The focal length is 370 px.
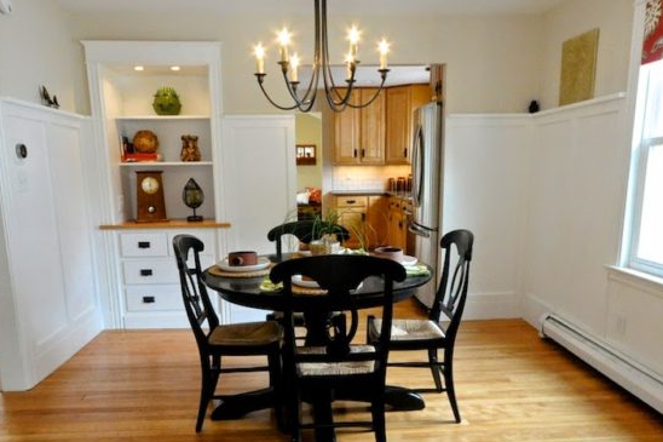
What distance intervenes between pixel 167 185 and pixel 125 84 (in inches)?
37.7

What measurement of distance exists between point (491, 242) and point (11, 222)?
3368 mm

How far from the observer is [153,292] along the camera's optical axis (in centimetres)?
325

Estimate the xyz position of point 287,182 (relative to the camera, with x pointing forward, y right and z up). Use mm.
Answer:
(3142, -358, 342)

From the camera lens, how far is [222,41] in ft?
9.56

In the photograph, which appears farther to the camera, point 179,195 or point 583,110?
point 179,195

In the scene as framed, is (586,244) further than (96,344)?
No

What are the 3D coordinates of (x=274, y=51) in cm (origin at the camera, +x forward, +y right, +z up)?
(307, -48, 145)

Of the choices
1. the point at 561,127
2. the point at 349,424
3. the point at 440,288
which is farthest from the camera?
the point at 561,127

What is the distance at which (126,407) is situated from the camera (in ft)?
7.46

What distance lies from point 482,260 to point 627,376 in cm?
129

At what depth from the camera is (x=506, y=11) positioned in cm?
278

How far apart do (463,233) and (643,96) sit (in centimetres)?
129

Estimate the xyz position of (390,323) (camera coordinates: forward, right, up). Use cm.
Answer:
(157, 25, -42)

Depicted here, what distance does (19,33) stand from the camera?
2.35 meters

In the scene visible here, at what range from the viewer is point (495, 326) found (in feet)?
10.3

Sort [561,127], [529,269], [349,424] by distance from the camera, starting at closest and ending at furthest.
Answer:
[349,424]
[561,127]
[529,269]

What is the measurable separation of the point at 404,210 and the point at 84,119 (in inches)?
135

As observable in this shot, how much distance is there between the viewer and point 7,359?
2.42 meters

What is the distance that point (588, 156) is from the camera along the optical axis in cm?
238

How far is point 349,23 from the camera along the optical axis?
9.48 ft

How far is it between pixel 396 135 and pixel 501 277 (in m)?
2.73
